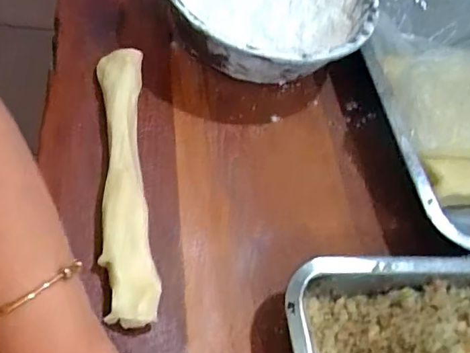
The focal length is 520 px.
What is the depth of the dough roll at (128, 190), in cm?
45.0
